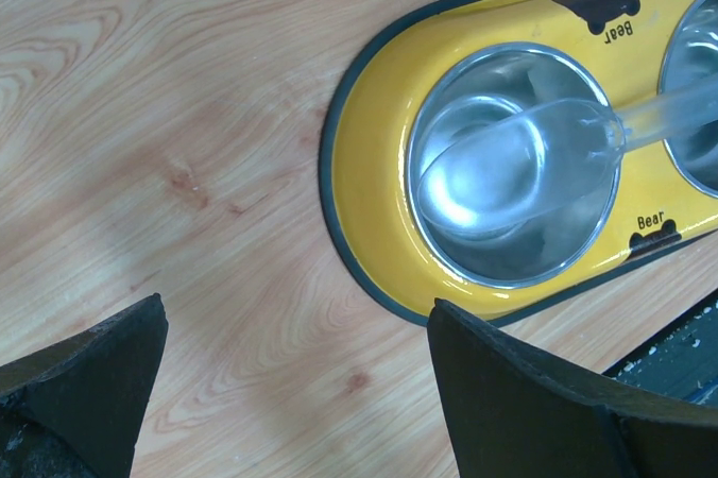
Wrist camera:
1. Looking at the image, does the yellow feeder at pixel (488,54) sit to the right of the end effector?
yes
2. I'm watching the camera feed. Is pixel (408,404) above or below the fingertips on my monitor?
below
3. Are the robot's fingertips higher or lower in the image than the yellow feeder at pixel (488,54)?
lower
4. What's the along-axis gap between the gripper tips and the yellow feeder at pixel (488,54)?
16.1 centimeters
